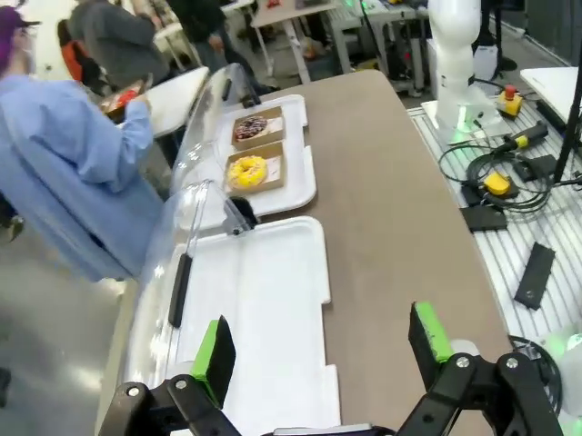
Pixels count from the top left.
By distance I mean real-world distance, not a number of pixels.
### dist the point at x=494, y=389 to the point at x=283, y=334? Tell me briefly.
About 426 mm.

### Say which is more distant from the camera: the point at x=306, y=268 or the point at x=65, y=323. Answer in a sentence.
The point at x=65, y=323 is further.

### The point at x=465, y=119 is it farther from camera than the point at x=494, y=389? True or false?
True

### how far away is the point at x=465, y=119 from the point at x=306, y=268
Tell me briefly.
Around 661 mm.

